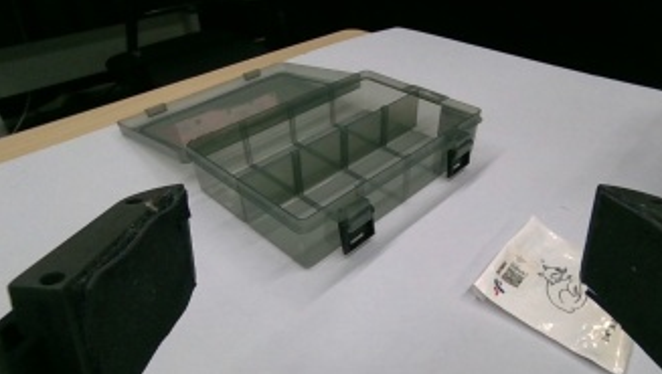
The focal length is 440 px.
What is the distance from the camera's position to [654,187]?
33.0 centimetres

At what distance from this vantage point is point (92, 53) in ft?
5.027

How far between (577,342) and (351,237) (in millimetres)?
139

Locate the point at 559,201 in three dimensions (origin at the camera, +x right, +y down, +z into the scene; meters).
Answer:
(0.173, 0.011, 0.320)

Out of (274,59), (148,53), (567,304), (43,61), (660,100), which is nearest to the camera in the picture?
(567,304)

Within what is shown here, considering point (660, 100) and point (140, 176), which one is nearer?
point (140, 176)

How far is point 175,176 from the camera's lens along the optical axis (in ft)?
1.199

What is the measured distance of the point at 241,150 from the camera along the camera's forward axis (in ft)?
1.189

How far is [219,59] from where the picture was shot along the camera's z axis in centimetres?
121.2

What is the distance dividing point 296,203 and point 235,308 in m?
0.099

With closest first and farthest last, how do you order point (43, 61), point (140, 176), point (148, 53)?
point (140, 176), point (148, 53), point (43, 61)

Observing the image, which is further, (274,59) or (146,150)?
(274,59)

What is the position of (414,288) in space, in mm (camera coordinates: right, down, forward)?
(50, 60, 257)

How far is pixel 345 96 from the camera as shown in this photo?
426mm

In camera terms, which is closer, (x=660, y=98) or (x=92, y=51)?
(x=660, y=98)

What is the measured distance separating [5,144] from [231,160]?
25.5 cm

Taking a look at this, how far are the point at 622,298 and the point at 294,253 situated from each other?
0.211 m

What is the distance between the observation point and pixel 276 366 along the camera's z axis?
0.720 ft

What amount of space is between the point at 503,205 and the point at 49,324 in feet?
1.011

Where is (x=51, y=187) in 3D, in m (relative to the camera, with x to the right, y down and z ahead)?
(-0.218, 0.000, 0.357)

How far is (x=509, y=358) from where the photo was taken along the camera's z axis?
216 mm

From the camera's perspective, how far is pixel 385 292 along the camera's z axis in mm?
256

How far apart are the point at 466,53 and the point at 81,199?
481 millimetres
